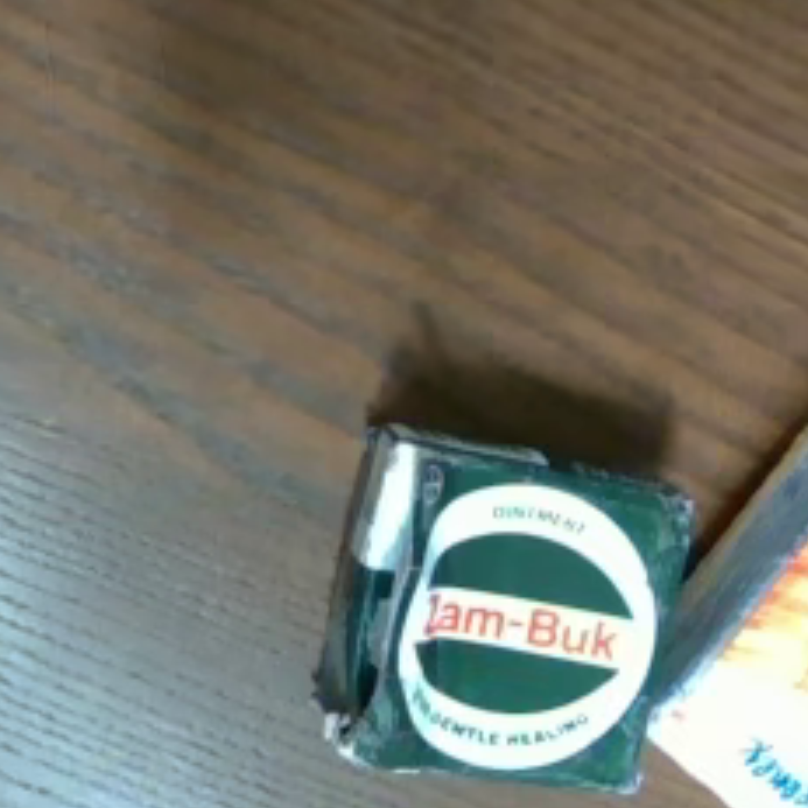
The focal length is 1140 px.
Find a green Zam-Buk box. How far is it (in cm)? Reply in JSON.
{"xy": [515, 557], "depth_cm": 21.4}
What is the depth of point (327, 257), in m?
0.238
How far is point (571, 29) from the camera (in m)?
0.241
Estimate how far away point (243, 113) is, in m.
0.236
